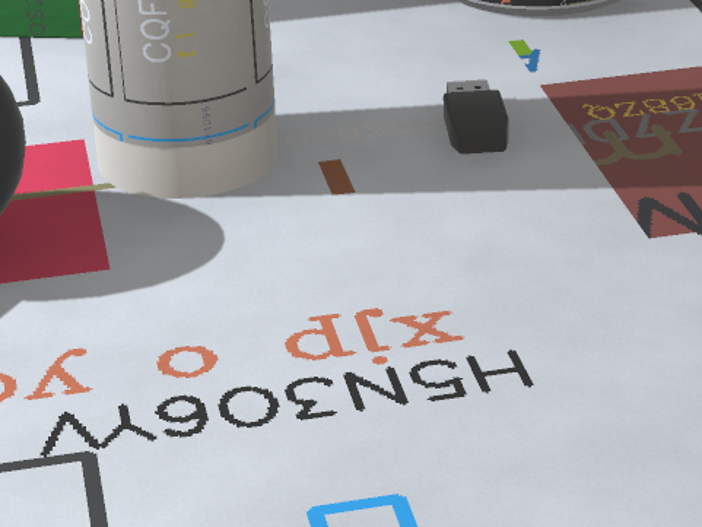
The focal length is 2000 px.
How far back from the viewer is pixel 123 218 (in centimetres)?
52.9

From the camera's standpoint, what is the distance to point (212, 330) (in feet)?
1.56

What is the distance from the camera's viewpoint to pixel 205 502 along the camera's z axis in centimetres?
41.5

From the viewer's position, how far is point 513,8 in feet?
2.09

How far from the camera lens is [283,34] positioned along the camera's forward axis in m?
0.64

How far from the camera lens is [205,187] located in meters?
0.54

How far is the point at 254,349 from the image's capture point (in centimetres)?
46.8
